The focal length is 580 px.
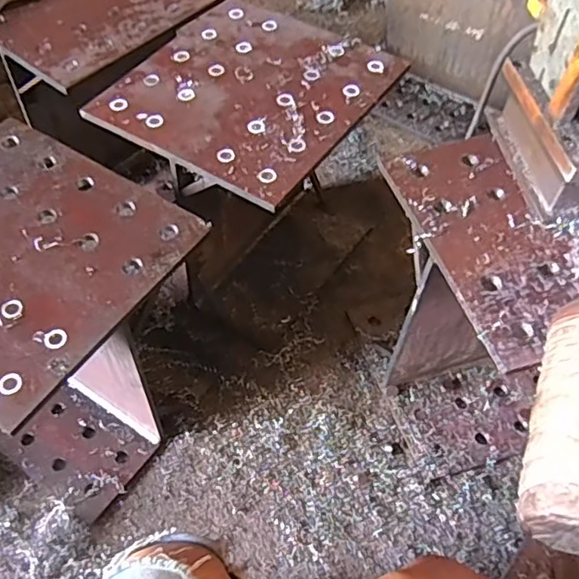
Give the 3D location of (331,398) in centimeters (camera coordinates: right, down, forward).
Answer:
(7.6, 21.1, 108.3)

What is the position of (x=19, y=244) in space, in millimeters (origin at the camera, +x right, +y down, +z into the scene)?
(-373, -59, 780)

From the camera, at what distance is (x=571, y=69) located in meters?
0.767

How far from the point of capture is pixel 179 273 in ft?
3.997

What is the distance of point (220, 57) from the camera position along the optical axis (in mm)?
1063

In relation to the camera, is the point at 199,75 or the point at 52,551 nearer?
the point at 52,551

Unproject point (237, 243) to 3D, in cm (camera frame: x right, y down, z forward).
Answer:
(-11.2, -8.9, 121.5)

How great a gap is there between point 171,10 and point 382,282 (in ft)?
2.211

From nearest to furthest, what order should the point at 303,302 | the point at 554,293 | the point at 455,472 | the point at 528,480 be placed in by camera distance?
the point at 528,480
the point at 554,293
the point at 455,472
the point at 303,302

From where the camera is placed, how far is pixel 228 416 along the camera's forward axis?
1061mm

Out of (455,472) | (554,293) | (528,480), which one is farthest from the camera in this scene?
(455,472)

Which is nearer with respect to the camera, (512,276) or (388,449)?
(512,276)

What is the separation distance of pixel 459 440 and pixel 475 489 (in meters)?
0.089

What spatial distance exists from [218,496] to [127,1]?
3.141 feet

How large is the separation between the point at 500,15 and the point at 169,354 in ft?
3.674

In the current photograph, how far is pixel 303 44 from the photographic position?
3.615 ft

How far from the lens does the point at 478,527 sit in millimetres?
959

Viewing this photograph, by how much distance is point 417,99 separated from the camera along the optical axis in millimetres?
1685

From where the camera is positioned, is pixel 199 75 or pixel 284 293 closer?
pixel 199 75

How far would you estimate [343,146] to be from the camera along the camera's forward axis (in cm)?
155.9

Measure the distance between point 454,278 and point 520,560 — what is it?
0.460 m

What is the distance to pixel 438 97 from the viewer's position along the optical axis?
1.688 metres

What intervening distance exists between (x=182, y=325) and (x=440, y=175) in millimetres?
572
